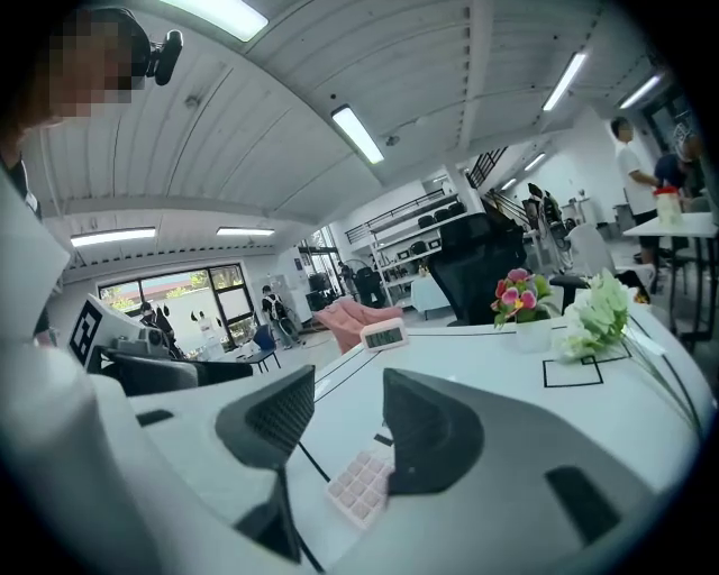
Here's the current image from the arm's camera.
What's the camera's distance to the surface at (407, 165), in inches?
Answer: ~114.5 inches
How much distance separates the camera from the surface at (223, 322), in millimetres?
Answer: ~3403 millimetres
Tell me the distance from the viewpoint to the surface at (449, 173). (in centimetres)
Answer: ~268.5 centimetres
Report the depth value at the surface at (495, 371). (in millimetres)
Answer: ~226 millimetres
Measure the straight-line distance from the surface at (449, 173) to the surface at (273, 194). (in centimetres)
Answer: ~331.9 centimetres
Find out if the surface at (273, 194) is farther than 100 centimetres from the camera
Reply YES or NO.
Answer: YES
